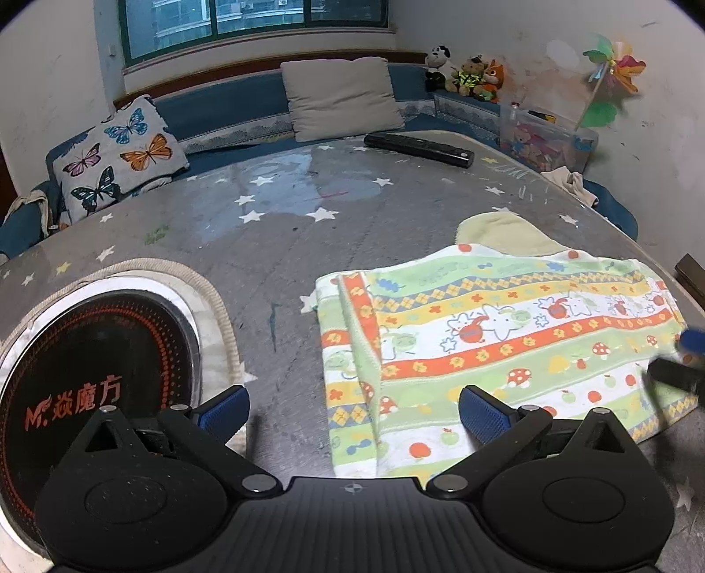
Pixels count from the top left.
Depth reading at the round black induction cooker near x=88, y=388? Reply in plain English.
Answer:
Close to 6.8 in.
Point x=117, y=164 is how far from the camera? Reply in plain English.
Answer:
Maybe 40.4 in.
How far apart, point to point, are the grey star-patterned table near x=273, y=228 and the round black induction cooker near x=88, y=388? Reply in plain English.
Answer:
8.4 in or so.
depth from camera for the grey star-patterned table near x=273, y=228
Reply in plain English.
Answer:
Approximately 11.5 in.
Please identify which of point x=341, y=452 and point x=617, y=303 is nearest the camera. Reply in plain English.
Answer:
Point x=341, y=452 sits closer.
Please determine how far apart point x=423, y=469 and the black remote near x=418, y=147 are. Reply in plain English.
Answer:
Roughly 16.6 in in a straight line.
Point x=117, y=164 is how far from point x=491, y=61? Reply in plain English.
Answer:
Roughly 77.5 in in a straight line.
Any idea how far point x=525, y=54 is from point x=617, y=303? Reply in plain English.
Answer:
About 68.4 in.
